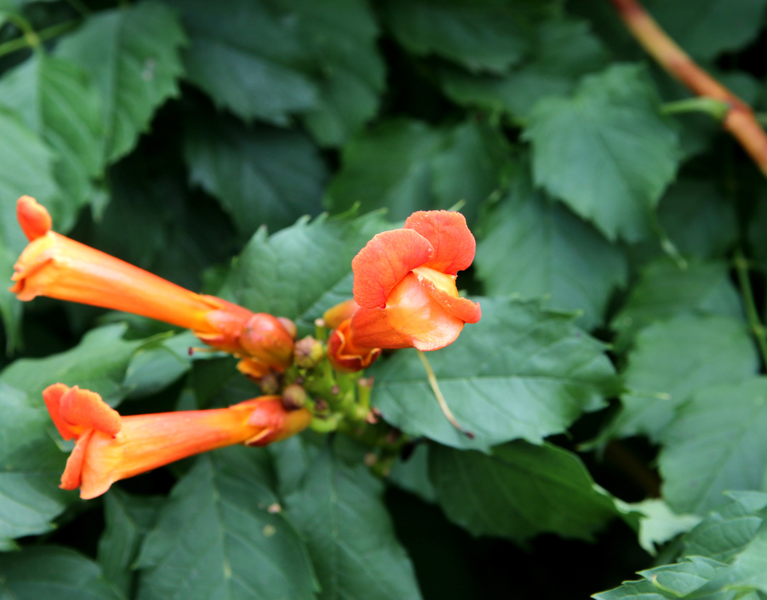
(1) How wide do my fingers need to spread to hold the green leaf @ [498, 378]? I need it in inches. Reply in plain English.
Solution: The green leaf @ [498, 378] has a width of 1.5 inches.
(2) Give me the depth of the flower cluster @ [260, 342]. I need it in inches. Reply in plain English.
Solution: Relative to the camera, the flower cluster @ [260, 342] sits at a depth of 7.7 inches.
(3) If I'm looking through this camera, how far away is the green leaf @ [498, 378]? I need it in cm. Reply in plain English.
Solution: Relative to the camera, the green leaf @ [498, 378] sits at a depth of 21.3 centimeters.
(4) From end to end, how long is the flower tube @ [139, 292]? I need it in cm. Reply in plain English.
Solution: The longest measurement of the flower tube @ [139, 292] is around 6.7 centimeters.
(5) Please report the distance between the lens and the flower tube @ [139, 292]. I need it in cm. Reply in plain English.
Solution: The flower tube @ [139, 292] is at a depth of 19.6 centimeters.
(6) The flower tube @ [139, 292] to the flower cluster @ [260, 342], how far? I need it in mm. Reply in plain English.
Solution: The actual distance between the flower tube @ [139, 292] and the flower cluster @ [260, 342] is close to 31 millimeters.
